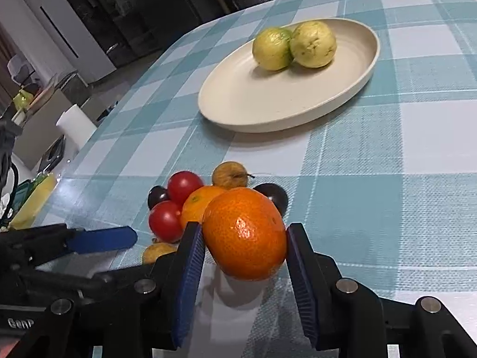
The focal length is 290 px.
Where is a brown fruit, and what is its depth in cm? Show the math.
Pixel: (229, 174)
Opposite edges: (211, 177), (247, 173)
Size in the image = sqrt((247 - 211)^2 + (177 - 173)^2) = 36 px
True size ≈ 2.8 cm
Depth = focal length * true size / size in the image = 290 * 2.8 / 36 = 22.6 cm
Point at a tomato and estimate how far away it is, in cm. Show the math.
Pixel: (182, 182)
Opposite edges: (170, 196), (194, 173)
Size in the image = sqrt((194 - 170)^2 + (196 - 173)^2) = 33 px
True size ≈ 2.7 cm
Depth = focal length * true size / size in the image = 290 * 2.7 / 33 = 23.7 cm
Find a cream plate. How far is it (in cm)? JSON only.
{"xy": [247, 98], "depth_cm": 32.2}
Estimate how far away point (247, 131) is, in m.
0.253
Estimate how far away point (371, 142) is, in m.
0.206
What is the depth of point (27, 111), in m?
1.067
